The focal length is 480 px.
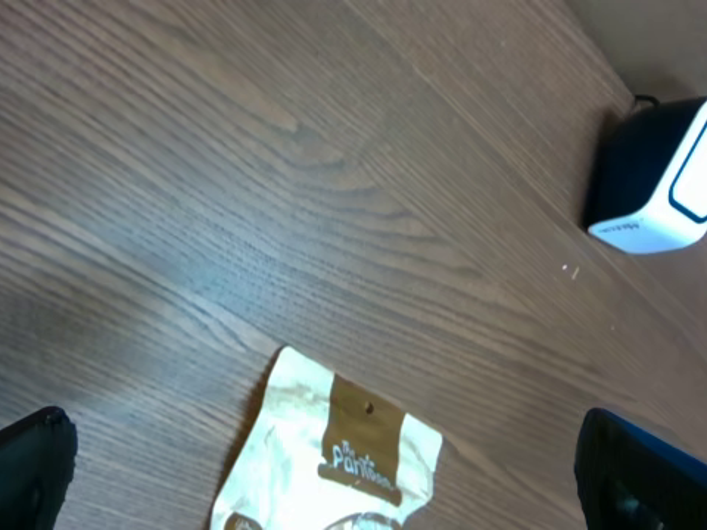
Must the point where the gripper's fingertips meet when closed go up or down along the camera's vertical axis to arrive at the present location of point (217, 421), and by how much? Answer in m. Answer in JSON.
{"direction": "down", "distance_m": 0.056}

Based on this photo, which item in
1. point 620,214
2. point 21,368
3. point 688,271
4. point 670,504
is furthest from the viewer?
point 688,271

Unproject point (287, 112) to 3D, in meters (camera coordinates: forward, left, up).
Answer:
(0.290, 0.040, 0.093)

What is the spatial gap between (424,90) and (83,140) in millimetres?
229

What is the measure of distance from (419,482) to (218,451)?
14.7cm

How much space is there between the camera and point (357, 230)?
0.319m

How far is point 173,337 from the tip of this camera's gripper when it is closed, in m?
0.185

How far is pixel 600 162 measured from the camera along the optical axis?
0.461 metres

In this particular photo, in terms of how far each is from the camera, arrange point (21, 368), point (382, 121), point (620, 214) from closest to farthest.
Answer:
point (21, 368)
point (382, 121)
point (620, 214)

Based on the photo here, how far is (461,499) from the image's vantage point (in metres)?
0.374

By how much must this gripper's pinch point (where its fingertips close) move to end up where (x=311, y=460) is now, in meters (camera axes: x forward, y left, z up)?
(0.192, 0.018, -0.084)

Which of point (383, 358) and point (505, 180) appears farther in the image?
point (505, 180)

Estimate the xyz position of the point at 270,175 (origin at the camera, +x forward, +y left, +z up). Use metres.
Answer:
(0.285, 0.050, 0.054)

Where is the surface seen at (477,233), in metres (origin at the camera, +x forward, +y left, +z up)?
(0.378, -0.096, 0.025)

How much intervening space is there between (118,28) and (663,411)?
0.607 metres

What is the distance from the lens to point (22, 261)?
0.713 feet

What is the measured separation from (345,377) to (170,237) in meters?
0.143

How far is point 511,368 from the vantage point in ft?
1.316

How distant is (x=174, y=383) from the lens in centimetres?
25.6

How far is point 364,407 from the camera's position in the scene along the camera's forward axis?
1.036 feet

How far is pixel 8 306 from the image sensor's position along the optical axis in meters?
0.214

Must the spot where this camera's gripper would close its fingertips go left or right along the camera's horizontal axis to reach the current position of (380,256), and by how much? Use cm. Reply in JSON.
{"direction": "right", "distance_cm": 2.6}

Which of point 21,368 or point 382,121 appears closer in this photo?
point 21,368

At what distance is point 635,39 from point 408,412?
0.383m

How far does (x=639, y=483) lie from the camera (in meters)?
0.074

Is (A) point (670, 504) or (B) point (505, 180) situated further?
(B) point (505, 180)

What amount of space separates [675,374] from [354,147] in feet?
1.511
